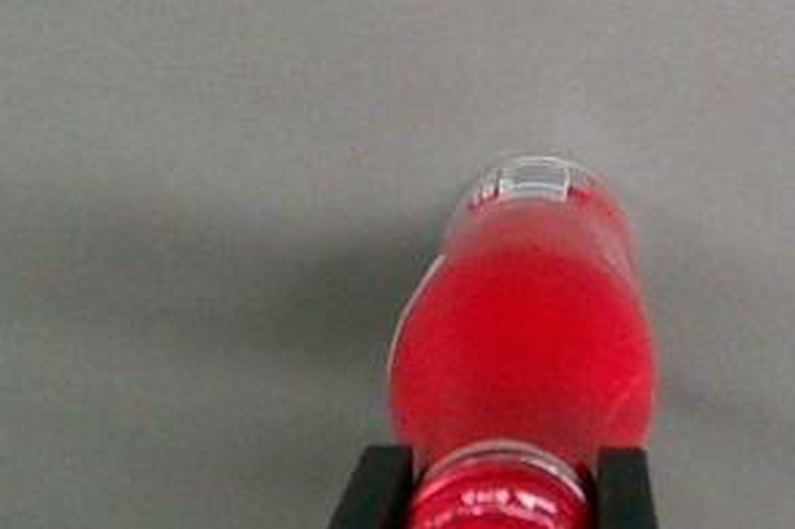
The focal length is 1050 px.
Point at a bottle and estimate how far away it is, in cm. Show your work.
Location: (522, 370)
Edges: (397, 434), (641, 434)
Apparent size = 641 - 397 = 244 px
Physical size: about 3.8 cm
Depth = focal length * physical size / apparent size = 1050 * 3.8 / 244 = 16.4 cm
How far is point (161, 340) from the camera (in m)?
0.305
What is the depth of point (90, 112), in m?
0.295
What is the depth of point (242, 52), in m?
0.293
